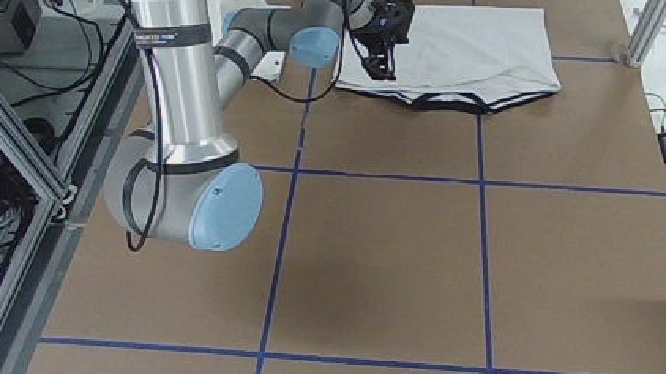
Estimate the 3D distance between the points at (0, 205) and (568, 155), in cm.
187.0
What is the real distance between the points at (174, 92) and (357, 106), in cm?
71.2
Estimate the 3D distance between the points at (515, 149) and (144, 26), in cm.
86.0
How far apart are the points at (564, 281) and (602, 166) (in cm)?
30.7
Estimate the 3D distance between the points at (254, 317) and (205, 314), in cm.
9.0
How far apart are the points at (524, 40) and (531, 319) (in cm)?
74.6
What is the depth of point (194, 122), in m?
0.702
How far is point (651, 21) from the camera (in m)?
1.326
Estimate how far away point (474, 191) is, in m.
1.226
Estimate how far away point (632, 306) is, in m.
1.079
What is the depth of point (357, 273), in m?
1.115
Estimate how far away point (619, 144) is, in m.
1.303
